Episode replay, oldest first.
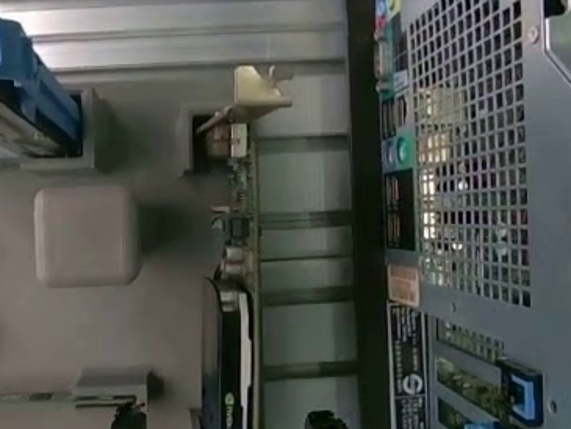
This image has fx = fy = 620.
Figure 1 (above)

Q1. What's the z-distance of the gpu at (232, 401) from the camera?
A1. 23.9 cm.

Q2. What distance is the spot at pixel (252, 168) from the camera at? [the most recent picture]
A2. 24.1 cm.

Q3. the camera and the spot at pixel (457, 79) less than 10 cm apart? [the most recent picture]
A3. Nope.

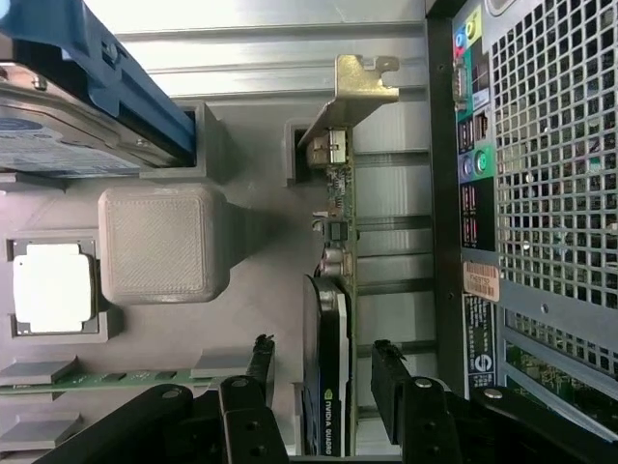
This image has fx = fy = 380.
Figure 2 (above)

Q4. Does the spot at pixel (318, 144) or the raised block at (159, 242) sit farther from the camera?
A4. The spot at pixel (318, 144).

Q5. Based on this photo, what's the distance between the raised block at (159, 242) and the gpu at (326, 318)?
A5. 8.6 cm.

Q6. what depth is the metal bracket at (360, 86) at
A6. 10.9 cm.

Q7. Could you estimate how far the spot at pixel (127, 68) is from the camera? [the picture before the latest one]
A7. 31.6 cm.

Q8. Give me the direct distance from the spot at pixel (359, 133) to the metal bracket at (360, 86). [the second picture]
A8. 12.9 cm.

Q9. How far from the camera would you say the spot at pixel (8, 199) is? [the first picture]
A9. 29.5 cm.

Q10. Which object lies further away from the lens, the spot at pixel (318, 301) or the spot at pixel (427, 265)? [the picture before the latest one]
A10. The spot at pixel (318, 301).

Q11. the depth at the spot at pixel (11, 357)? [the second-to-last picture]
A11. 29.5 cm.

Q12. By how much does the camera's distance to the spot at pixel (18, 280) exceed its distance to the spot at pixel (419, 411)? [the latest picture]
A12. 12.0 cm.

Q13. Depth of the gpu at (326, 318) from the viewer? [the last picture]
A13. 15.6 cm.

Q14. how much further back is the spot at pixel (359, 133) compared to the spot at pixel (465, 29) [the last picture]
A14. 3.6 cm.

